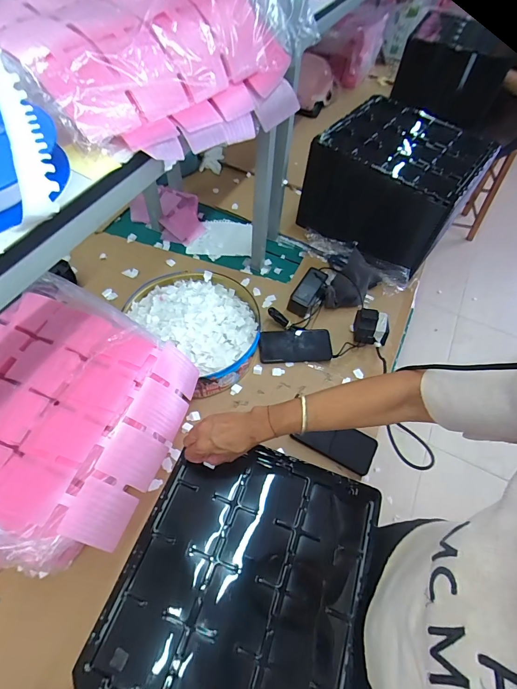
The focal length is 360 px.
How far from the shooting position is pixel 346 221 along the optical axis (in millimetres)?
1066

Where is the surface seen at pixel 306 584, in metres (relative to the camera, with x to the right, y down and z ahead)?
(0.104, 0.521, 0.772)

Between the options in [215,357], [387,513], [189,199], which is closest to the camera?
[215,357]

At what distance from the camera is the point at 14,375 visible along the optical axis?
21.91 inches

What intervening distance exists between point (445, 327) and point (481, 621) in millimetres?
1803

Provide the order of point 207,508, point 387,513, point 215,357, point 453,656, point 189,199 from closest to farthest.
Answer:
point 453,656, point 207,508, point 215,357, point 189,199, point 387,513

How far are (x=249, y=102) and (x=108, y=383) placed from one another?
19.09 inches

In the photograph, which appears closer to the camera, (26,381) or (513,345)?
(26,381)

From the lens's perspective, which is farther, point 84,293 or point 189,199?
point 189,199

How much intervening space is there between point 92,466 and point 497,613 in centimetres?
45.9

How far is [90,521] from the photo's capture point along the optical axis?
0.459 meters

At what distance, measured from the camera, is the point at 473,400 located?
0.360m

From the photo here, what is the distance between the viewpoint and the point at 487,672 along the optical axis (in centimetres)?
23.0

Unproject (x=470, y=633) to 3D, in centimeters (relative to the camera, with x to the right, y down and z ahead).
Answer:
(14.9, 20.3, 25.0)

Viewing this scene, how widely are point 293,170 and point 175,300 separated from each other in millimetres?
784

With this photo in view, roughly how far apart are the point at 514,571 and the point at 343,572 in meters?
0.647

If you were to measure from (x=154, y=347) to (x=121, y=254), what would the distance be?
0.493 metres

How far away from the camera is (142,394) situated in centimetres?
55.6

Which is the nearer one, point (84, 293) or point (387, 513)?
point (84, 293)

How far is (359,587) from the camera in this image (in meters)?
0.521

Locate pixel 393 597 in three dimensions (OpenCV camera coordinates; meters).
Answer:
(0.156, 0.294, 0.413)

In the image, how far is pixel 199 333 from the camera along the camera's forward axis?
0.774m

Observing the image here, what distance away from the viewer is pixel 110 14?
446 millimetres
